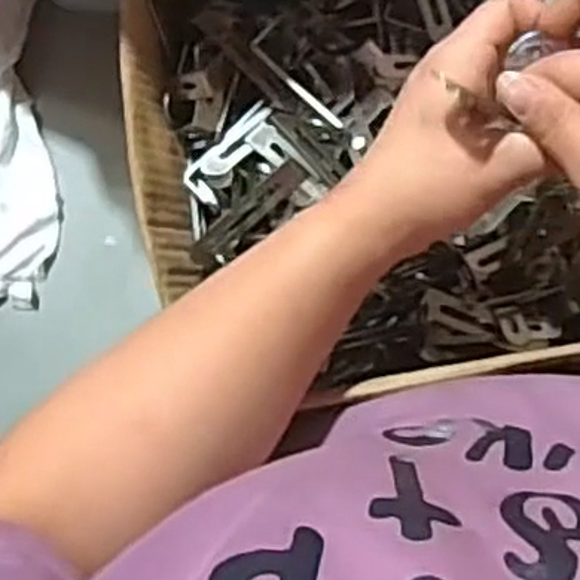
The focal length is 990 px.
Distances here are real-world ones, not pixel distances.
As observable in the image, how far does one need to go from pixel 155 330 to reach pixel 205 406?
1.69 inches

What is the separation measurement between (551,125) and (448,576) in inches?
7.44

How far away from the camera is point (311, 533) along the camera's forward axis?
29.4 centimetres

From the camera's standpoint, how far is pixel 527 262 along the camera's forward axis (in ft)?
1.72

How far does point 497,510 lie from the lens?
307 mm

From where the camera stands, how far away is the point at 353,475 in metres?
0.31

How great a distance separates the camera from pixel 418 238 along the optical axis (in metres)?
0.41

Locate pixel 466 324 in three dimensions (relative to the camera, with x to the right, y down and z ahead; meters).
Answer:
(0.091, 0.017, 0.512)

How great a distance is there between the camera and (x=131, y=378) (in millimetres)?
416

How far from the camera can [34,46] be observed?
0.59 m

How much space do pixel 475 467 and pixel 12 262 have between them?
358 millimetres

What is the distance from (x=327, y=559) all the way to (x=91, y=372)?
170 millimetres

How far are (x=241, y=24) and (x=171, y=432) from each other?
244 mm

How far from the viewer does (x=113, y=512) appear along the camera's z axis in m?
0.39

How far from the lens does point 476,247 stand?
1.739ft

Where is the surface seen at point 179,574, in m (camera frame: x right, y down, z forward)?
(-0.031, 0.079, 0.288)

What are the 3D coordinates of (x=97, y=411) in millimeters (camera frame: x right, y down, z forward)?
(-78, 48, 410)

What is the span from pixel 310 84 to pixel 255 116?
3.4 centimetres
